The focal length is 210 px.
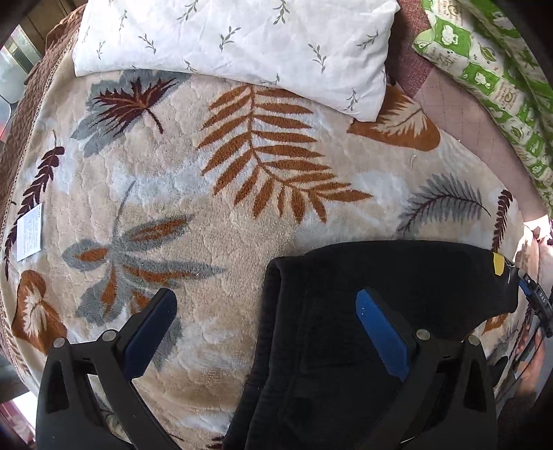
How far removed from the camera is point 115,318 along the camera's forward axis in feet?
0.46

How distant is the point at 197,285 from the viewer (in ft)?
0.50

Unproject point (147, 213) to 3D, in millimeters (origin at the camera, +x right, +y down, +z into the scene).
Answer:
(-99, -11, 157)

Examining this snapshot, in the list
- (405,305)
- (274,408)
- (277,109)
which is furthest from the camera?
(277,109)

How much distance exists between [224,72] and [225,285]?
0.18 meters

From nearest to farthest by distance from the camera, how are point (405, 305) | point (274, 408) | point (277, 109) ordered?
point (274, 408), point (405, 305), point (277, 109)

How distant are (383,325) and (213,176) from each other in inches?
6.16

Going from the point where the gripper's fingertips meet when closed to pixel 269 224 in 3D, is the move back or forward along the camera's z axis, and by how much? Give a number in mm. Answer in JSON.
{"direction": "forward", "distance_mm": 33}

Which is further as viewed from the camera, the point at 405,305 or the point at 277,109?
the point at 277,109

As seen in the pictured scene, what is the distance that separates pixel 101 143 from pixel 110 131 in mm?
16

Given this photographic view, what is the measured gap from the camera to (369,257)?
157 mm

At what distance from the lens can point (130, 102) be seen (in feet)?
0.56

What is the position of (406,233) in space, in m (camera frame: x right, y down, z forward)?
(0.139, 0.006, 0.177)

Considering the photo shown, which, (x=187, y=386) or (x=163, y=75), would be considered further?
(x=163, y=75)

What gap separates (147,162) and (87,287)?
132 millimetres

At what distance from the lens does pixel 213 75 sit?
0.16 meters

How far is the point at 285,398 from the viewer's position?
132 mm

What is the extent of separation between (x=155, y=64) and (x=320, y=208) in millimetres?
209

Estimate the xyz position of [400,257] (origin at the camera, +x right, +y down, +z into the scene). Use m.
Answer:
(0.118, 0.027, 0.158)

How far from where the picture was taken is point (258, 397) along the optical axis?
0.13 m

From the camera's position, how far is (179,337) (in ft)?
0.46

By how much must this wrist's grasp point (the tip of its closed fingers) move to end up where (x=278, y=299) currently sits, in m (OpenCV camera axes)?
(0.009, 0.017, 0.015)

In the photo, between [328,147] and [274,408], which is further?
[328,147]

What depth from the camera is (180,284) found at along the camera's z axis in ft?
0.49

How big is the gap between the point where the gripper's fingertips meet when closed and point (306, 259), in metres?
0.04

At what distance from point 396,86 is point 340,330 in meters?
0.29

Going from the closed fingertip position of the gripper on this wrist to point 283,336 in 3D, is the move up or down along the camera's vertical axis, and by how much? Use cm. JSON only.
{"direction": "down", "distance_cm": 4.4}
